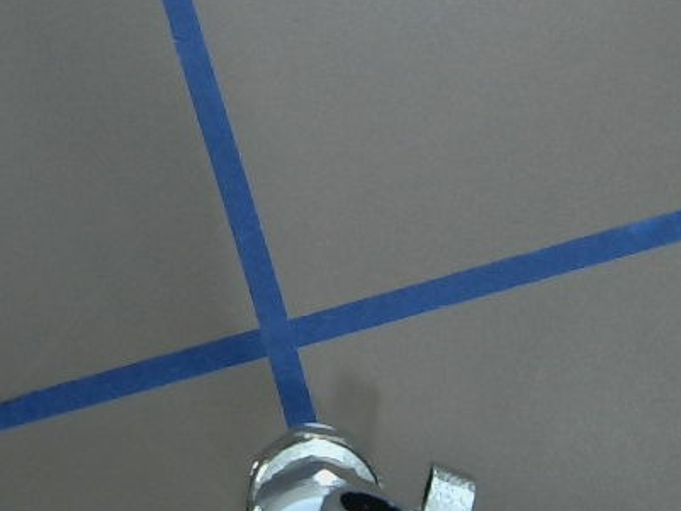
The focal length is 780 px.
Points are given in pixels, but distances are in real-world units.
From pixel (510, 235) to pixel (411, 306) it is 4.1 cm.
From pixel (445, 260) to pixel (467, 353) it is 3.2 cm.
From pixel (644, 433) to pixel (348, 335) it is 10.3 cm.
